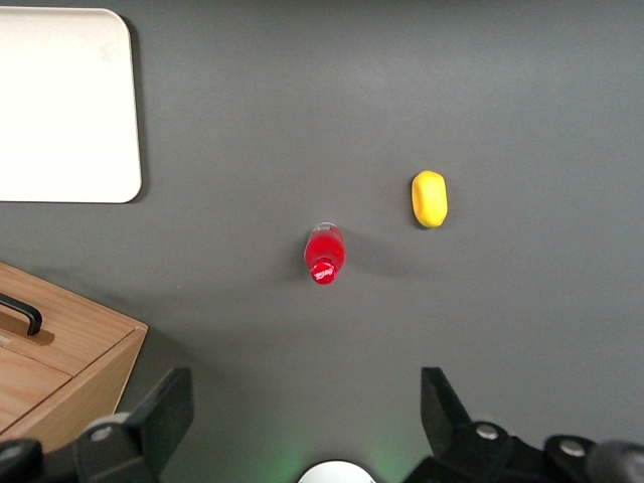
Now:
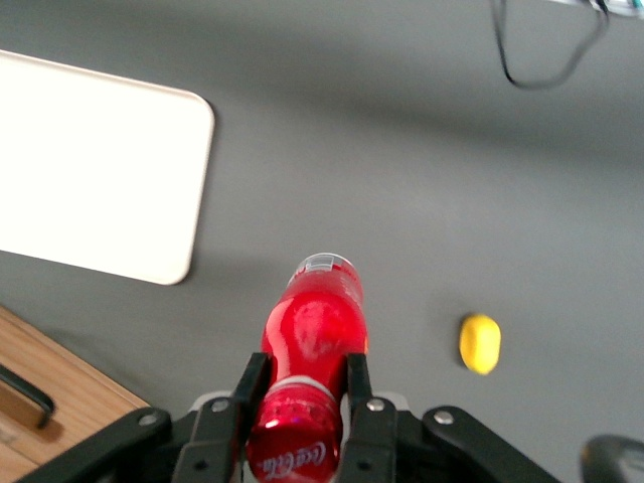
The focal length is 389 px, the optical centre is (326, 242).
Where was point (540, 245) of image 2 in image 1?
[472, 91]
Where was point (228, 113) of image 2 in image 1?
[146, 24]
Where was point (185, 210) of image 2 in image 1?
[127, 128]
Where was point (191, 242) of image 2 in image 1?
[139, 157]
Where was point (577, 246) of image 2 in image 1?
[508, 84]
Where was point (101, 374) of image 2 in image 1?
[88, 300]
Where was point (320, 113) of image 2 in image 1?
[230, 5]
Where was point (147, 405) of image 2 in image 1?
[136, 321]
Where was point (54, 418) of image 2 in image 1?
[44, 328]
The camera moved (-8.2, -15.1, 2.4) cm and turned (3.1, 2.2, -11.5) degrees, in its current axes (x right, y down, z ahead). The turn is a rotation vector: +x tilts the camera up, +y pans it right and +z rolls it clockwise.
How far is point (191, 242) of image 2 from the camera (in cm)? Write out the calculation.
In image 1: (139, 157)
Lens distortion: small
Corrected for the turn = (139, 157) rotated by (-3.1, -2.2, 11.5) degrees = (142, 140)
Parallax in y = 140 − 242 = -102 px
Pixels from centre = 140 − 242 = -102 px
Depth = (focal length × move down − pixels from centre × move ahead) / parallax = (389 × (-15.1) − (-102) × 2.4) / (-102) = (-5873.9 − (-244.8)) / (-102) = -5629.1 / (-102) = 55.2 cm
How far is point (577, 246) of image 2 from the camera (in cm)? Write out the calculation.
In image 1: (508, 84)
Lens distortion: small
Corrected for the turn = (508, 84) rotated by (-3.1, -2.2, 11.5) degrees = (512, 147)
Parallax in y = 147 − 246 = -99 px
Pixels from centre = 147 − 242 = -95 px
Depth = (focal length × move down − pixels from centre × move ahead) / parallax = (389 × (-15.1) − (-95) × 2.4) / (-99) = (-5873.9 − (-228)) / (-99) = -5645.9 / (-99) = 57.0 cm
